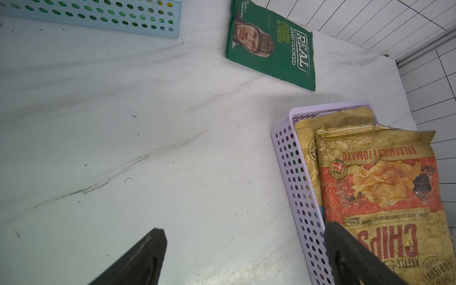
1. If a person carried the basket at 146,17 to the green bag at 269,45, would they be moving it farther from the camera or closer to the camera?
Farther.
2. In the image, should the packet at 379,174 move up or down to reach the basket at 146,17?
Up.
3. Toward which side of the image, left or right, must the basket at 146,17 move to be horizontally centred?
Right.
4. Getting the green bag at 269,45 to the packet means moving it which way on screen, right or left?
Right.
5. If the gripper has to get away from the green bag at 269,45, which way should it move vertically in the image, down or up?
Down.
